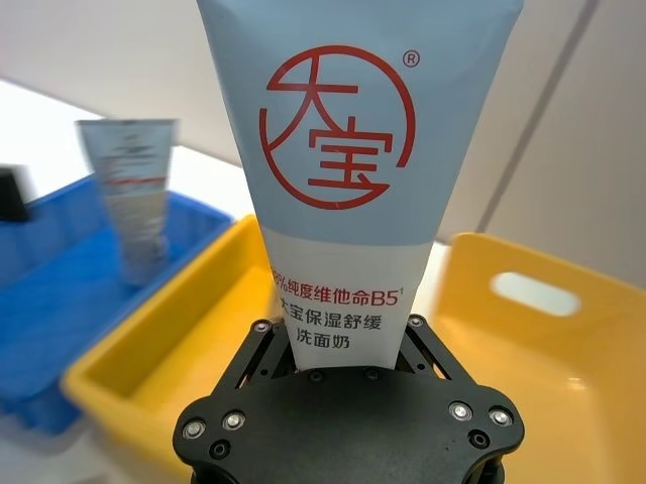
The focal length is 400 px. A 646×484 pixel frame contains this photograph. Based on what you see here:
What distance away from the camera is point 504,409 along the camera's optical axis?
0.111 m

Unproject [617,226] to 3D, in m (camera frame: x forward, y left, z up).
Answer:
(0.432, -0.322, 0.015)

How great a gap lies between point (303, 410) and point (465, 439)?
0.143 ft

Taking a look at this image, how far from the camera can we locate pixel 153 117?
0.643 m

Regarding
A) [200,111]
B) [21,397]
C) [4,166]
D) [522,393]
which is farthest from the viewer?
[200,111]

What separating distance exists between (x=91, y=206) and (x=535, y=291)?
525 millimetres

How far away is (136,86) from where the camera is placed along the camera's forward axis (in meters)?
0.623

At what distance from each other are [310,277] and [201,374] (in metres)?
0.267

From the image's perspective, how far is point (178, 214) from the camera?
424 millimetres

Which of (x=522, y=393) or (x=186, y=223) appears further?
(x=186, y=223)

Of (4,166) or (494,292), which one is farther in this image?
(494,292)

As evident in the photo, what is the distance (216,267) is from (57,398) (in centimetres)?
15.5

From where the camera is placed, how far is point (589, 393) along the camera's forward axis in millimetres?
359

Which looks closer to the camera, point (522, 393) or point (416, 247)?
point (416, 247)

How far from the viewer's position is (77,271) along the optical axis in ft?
1.295

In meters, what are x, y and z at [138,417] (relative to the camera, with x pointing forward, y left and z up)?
(0.233, 0.110, -0.106)

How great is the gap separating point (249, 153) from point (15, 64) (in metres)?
0.872

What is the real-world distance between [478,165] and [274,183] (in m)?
0.426

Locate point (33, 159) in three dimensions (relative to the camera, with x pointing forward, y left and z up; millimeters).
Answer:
(550, 408, 113)

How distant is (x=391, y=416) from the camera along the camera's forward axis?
0.108 meters

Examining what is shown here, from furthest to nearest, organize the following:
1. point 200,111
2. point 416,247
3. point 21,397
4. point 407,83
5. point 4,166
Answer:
point 200,111 > point 4,166 > point 21,397 > point 416,247 > point 407,83

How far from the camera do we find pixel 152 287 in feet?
1.030

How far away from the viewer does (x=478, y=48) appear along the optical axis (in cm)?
7.5
